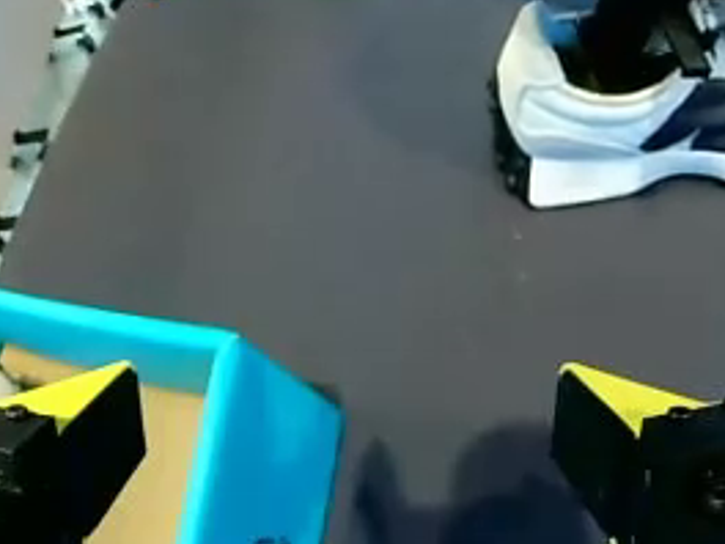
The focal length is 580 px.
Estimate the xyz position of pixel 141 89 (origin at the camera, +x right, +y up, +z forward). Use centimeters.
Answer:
(-21.1, 16.7, 50.4)

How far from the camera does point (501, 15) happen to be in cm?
43.7

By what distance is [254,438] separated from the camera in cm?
22.8

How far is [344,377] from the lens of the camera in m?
0.348

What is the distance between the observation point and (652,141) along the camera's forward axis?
0.993 ft

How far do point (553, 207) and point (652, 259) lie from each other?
0.241 ft

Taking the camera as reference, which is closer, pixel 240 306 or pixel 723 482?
pixel 723 482

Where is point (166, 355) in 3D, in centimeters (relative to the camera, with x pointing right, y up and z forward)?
(-8.7, -4.0, 24.9)

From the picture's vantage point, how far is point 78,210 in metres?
0.458

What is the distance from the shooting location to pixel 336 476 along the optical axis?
1.064 ft

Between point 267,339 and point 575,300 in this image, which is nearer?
point 575,300

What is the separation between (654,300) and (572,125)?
11.8 cm

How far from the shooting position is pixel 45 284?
43.3 centimetres

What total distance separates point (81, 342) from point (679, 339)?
32.9 cm

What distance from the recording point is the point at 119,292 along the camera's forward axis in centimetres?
41.2

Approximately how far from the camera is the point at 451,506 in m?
0.302

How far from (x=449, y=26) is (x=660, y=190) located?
0.729 feet

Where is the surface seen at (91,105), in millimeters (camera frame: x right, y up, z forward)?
(-270, 155, 515)

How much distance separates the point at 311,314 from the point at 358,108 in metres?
0.166

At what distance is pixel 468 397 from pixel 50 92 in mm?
1878

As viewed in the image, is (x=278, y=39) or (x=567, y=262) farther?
(x=278, y=39)

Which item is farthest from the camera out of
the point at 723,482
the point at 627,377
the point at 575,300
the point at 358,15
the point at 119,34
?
the point at 119,34

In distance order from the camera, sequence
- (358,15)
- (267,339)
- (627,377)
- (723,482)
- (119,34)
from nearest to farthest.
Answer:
(723,482) → (627,377) → (267,339) → (358,15) → (119,34)
